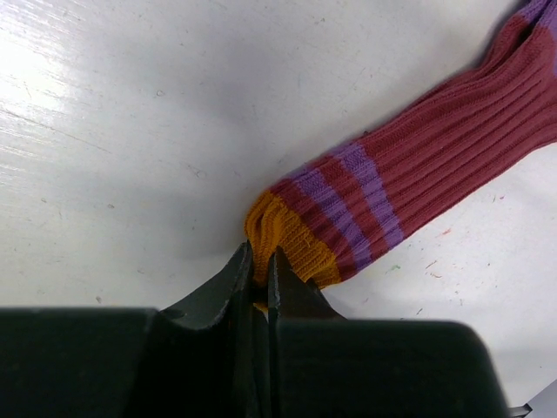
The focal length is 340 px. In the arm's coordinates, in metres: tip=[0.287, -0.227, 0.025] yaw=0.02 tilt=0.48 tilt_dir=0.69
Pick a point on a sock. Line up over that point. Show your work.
Sock: pixel (349, 205)
Going straight down, the gripper lands at: (251, 229)
Gap right in the picture ≈ 0.045 m
Gap up in the picture ≈ 0.011 m
Picture right, in the arm's axes = (cos(yaw), sin(yaw)) = (cos(0.02), sin(0.02)) = (1.000, 0.020)
Picture up, in the arm's axes = (-sin(yaw), cos(yaw)) = (-0.020, 1.000)
Move = gap right × picture right + gap up × picture up = 0.045 × (1.000, 0.020) + 0.011 × (-0.020, 1.000) = (0.045, 0.012) m
Target = tip + move = (0.287, -0.227) + (0.045, 0.012) = (0.332, -0.215) m
Distance to move = √(0.045² + 0.012²) = 0.047 m
Lined up before moving (within 0.02 m)? 0.047 ≥ 0.02, so no
